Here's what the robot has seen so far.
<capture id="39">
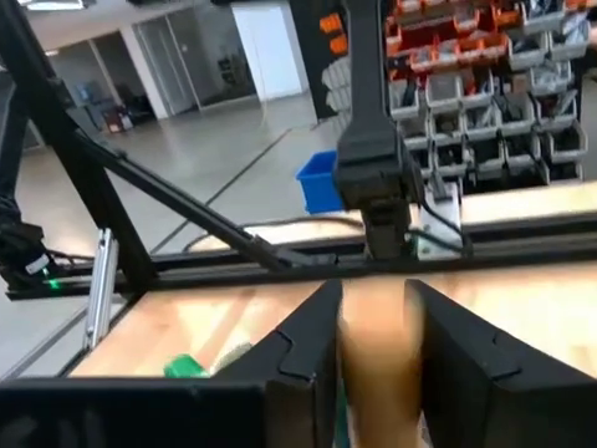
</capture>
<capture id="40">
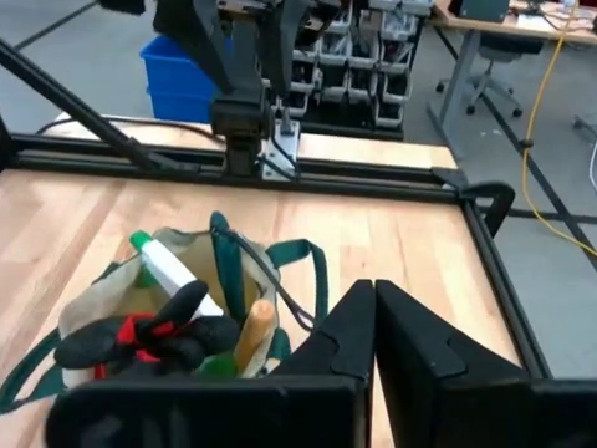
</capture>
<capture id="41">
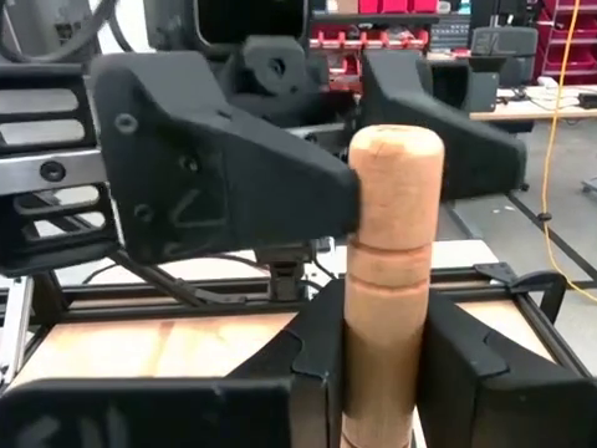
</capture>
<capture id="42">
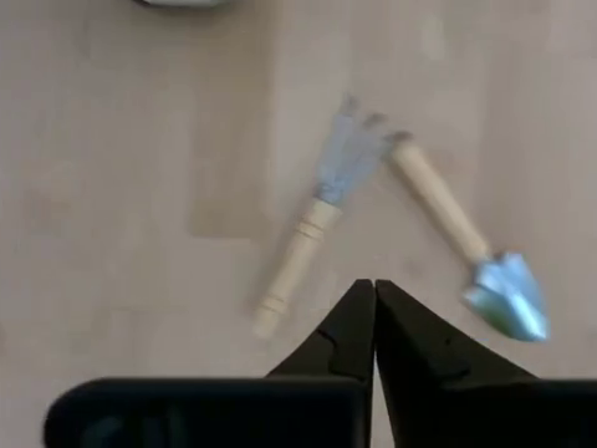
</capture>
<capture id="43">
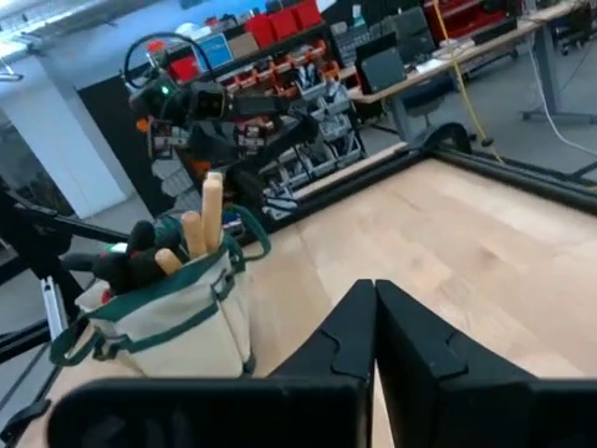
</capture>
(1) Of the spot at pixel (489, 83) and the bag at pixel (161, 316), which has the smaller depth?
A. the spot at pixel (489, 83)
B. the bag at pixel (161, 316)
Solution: B.
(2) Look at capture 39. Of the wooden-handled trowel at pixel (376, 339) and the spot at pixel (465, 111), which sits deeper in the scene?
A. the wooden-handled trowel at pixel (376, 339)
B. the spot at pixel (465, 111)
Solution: B.
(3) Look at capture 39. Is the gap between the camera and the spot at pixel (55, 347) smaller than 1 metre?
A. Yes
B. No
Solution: B.
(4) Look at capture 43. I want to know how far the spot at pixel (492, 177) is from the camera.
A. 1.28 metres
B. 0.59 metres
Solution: B.
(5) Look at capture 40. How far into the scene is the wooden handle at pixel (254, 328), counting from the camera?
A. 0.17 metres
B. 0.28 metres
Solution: B.
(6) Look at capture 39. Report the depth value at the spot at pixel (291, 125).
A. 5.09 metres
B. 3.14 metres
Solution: A.
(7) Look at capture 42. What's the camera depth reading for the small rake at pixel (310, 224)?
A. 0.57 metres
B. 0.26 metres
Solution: B.
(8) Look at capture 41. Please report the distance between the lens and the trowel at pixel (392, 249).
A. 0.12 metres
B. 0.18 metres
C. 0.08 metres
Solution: C.
